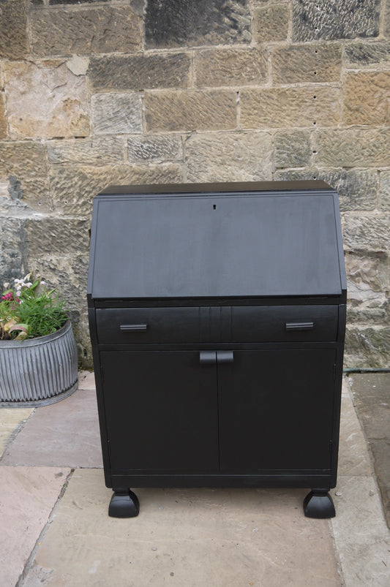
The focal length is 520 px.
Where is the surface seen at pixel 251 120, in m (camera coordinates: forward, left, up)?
(3.50, -0.38, 1.16)

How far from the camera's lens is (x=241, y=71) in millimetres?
3408

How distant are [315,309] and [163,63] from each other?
2068mm

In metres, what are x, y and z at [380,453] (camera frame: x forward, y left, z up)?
(3.02, -1.07, -0.93)

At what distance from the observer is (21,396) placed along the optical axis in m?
3.59

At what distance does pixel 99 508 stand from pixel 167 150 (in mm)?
2291

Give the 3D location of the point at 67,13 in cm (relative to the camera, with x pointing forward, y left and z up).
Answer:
(338, 82, 181)

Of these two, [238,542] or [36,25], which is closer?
[238,542]

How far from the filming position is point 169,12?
131 inches

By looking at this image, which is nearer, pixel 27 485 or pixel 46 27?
pixel 27 485

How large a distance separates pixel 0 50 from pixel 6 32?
4.7 inches

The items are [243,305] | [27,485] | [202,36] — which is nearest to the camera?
[243,305]

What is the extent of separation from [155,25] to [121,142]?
2.51 ft

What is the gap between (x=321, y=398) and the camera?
2.43 metres

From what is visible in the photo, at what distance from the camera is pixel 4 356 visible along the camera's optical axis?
3.50 metres

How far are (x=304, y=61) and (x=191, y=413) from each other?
2356 millimetres

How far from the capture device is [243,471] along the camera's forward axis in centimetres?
255

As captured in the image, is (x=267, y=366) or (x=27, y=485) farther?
(x=27, y=485)

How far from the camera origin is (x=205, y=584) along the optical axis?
2.24m

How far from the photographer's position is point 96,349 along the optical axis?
2.40m

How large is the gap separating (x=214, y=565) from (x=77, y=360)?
2112mm

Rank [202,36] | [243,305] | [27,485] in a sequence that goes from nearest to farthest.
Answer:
[243,305] < [27,485] < [202,36]

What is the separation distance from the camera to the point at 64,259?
387 centimetres
